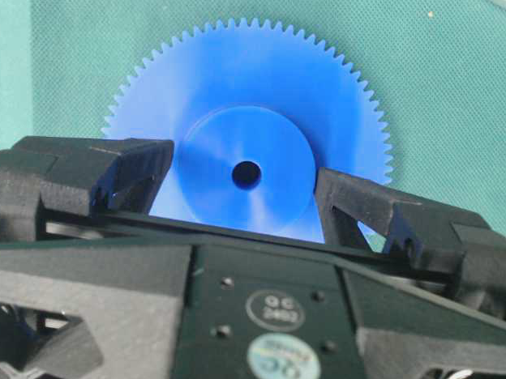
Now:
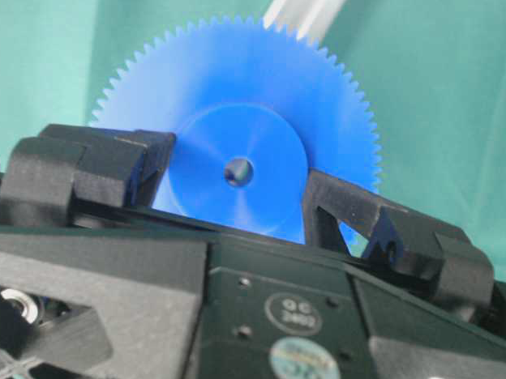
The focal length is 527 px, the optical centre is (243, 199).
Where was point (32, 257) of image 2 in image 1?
moved
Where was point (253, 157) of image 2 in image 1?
moved
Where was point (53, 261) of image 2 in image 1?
moved
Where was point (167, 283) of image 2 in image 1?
moved
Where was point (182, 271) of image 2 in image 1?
moved
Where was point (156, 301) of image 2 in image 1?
moved
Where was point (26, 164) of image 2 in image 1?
moved
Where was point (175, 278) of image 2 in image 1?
moved
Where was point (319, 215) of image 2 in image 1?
moved
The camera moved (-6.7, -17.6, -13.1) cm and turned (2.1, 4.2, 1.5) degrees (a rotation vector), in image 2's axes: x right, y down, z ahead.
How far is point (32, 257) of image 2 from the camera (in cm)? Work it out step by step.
In image 1: it moved, so can't triangulate
Estimated depth ~ 8.9 cm
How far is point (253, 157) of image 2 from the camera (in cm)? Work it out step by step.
In image 1: it moved, so can't triangulate
Estimated depth ~ 17.5 cm
